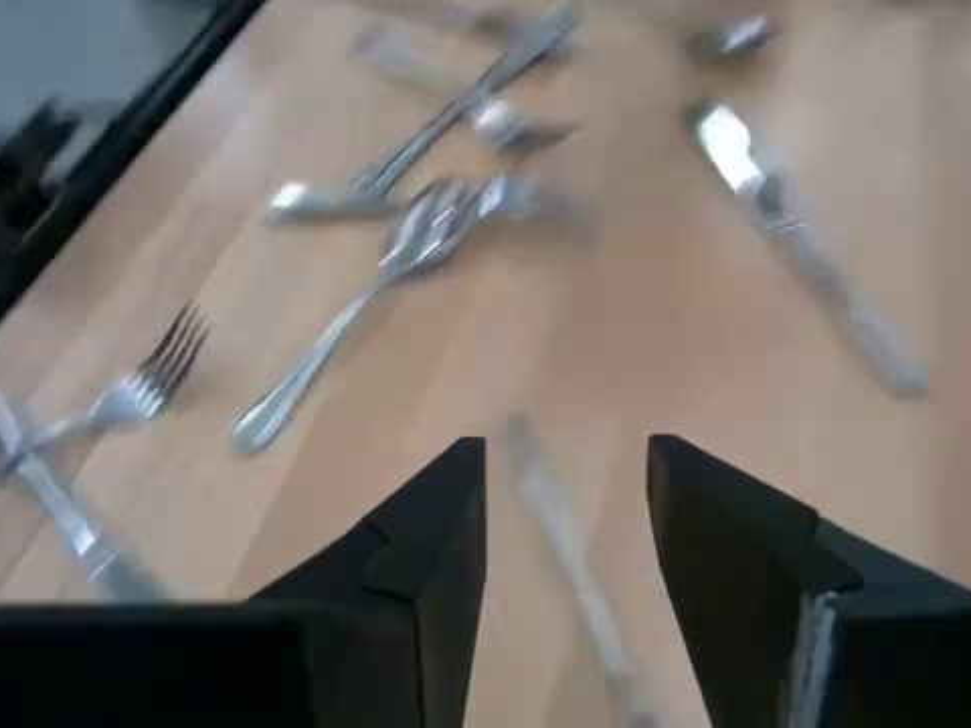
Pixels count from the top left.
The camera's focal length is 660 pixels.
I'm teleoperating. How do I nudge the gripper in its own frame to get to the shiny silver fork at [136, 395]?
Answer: Shift 7.5 inches to the left, 2.9 inches down and 7.7 inches forward.
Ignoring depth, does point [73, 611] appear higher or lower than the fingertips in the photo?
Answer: Point [73, 611] is lower in the photo.
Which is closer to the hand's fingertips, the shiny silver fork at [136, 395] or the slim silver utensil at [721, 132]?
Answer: Looks like the shiny silver fork.
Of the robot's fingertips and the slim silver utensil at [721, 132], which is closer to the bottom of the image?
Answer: The robot's fingertips are closer to the bottom edge than the slim silver utensil at [721, 132].
